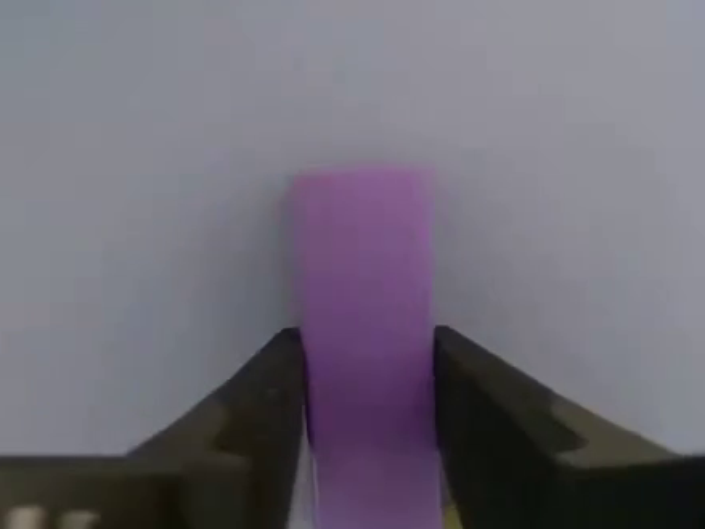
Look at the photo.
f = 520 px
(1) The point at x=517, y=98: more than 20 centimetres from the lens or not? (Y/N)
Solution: N
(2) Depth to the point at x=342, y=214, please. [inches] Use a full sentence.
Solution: The point at x=342, y=214 lies at roughly 3.6 inches from the camera.
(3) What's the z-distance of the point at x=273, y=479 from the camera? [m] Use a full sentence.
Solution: From the viewpoint of this photo, the point at x=273, y=479 is 0.067 metres away.
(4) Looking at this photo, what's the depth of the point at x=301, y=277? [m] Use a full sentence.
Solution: Relative to the camera, the point at x=301, y=277 sits at a depth of 0.092 metres.
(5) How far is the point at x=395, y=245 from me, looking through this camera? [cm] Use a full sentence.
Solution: Measured from the camera, the point at x=395, y=245 is 9.3 centimetres away.
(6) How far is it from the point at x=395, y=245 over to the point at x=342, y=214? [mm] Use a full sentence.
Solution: The distance separating the point at x=395, y=245 and the point at x=342, y=214 is roughly 11 millimetres.
